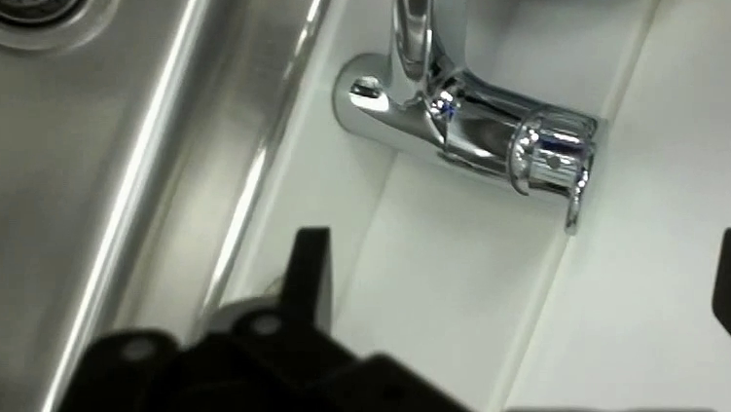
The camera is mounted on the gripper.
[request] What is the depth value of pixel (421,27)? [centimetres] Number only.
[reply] 38.2
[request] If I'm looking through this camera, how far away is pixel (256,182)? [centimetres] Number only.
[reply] 51.2
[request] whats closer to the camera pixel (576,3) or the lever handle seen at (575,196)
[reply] lever handle seen at (575,196)
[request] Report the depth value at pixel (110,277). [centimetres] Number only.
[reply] 54.4
